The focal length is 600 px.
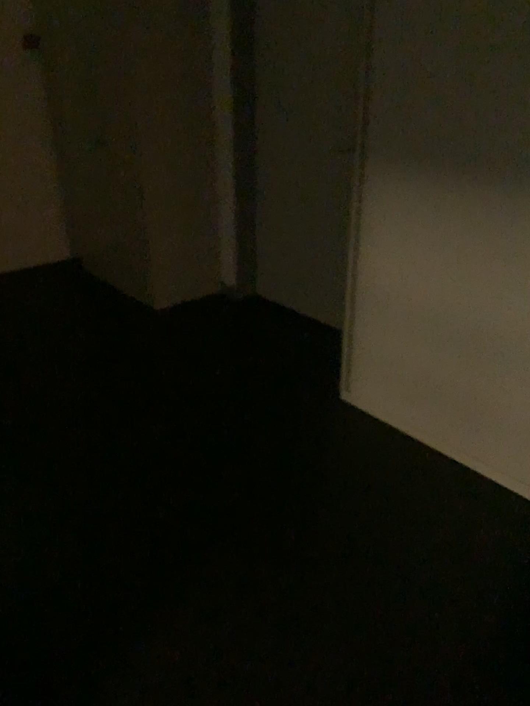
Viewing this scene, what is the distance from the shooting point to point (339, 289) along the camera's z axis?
11.0 feet

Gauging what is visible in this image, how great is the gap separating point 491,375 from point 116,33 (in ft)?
8.45

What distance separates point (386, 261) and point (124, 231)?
1995 mm

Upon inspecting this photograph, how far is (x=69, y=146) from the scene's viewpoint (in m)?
4.03

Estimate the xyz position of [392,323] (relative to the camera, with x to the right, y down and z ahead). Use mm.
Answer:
(513, -91, 2381)

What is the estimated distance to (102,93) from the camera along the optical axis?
3.42 m

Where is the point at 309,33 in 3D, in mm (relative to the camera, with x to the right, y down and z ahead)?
(225, -1550, 2951)

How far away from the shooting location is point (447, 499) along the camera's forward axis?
2.11 meters

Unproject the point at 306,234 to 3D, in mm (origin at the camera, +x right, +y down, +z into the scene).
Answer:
(243, -634, 3400)

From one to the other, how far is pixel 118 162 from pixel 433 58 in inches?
84.4

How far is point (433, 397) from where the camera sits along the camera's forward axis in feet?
7.59

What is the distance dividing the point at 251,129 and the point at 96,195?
113 cm

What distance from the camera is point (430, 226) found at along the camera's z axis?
6.87 feet

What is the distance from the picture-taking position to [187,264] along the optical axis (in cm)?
378

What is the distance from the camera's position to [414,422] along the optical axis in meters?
2.42

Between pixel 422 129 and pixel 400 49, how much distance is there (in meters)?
0.28

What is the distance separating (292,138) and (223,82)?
0.54m

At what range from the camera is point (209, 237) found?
12.5ft
